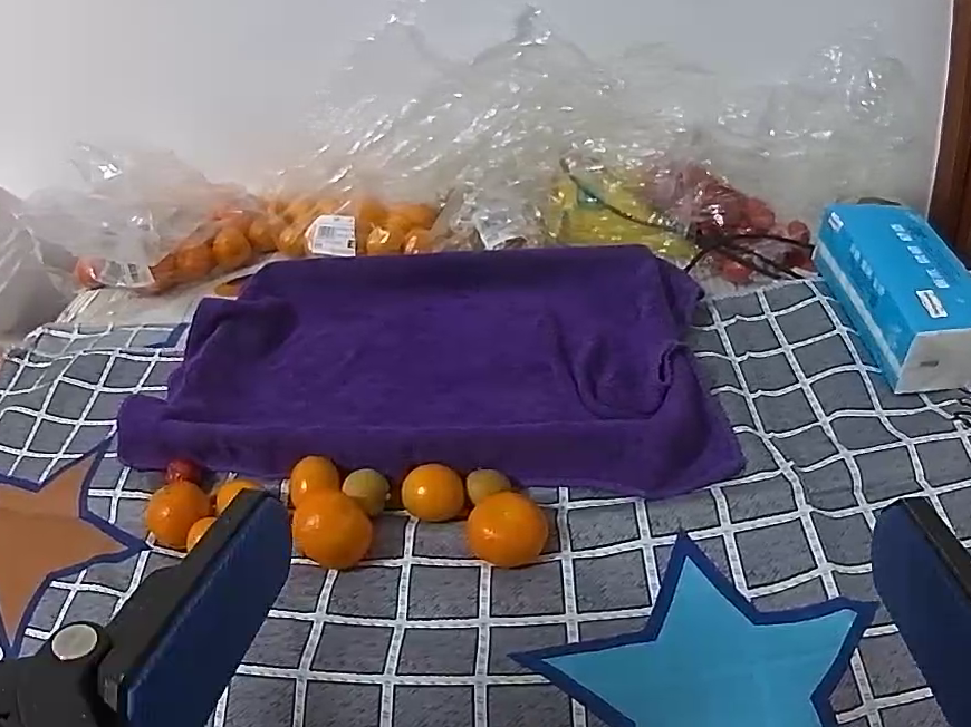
Is the statement that the blue tissue pack outsizes the small oval orange fruit seen at (509,531) in real life untrue?
no
Would a photo of the blue tissue pack taken from the same distance as one of the small oval orange fruit seen at (509,531) show it smaller?
no
If the small oval orange fruit seen at (509,531) and the blue tissue pack traded places, would the blue tissue pack end up to the left or right of the small oval orange fruit seen at (509,531)?
left
Which side of the image has the blue tissue pack in it, left or right?
right
